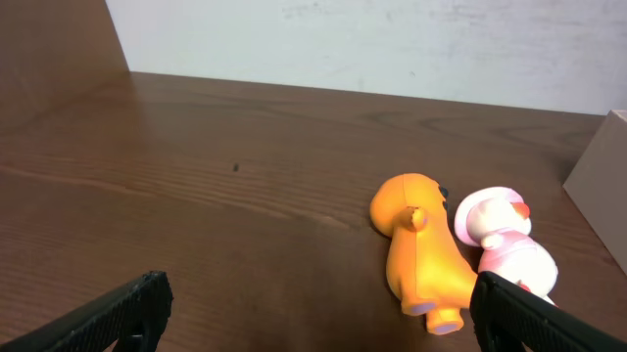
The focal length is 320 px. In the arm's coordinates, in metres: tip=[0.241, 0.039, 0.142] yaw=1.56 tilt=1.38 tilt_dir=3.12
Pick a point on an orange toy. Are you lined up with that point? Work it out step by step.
Orange toy: at (432, 277)
Where the gripper would land if lowered vertically: below the picture
Error right in the picture ≈ 0.085 m
Error up in the picture ≈ 0.079 m
Picture right, in the arm's axes = (cos(yaw), sin(yaw)) = (cos(1.56), sin(1.56)) = (0.011, 1.000)
Picture up, in the arm's axes = (-sin(yaw), cos(yaw)) = (-1.000, 0.011)
Move = error right × picture right + error up × picture up = 0.085 × (0.011, 1.000) + 0.079 × (-1.000, 0.011) = (-0.078, 0.086) m
Target = tip + move = (0.241, 0.039) + (-0.078, 0.086) = (0.163, 0.125) m
Distance to move = √((-0.078)² + 0.086²) = 0.116 m
Lined up (within 0.02 m)? 0.116 ≥ 0.02, so no
